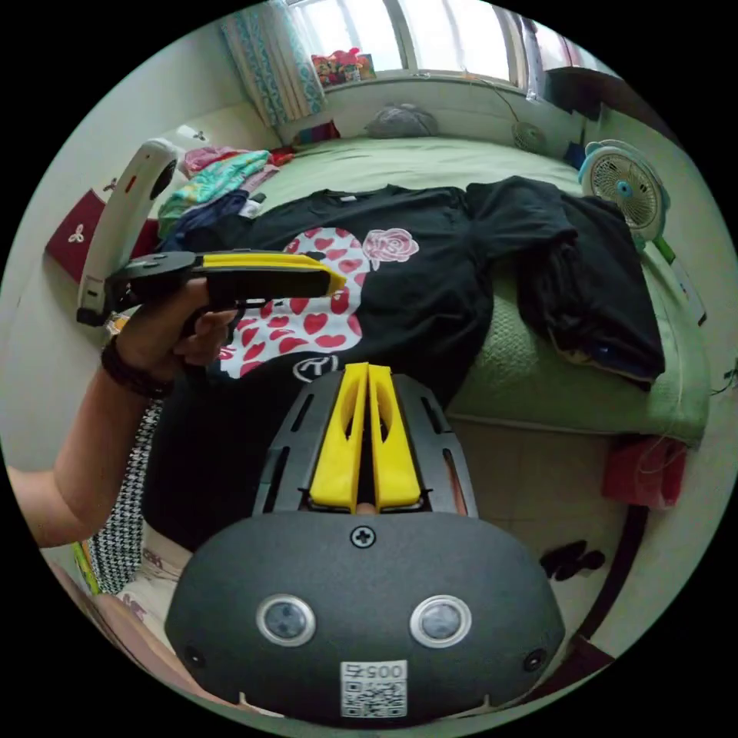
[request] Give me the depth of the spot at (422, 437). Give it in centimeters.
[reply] 7.7 cm
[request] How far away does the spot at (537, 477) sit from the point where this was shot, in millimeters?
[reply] 484 mm
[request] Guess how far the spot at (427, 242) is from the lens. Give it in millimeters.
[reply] 284 mm
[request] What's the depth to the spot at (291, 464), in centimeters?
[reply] 6.6 cm
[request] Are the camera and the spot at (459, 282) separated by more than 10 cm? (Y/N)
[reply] Y
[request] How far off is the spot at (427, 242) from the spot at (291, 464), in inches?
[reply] 13.2 in
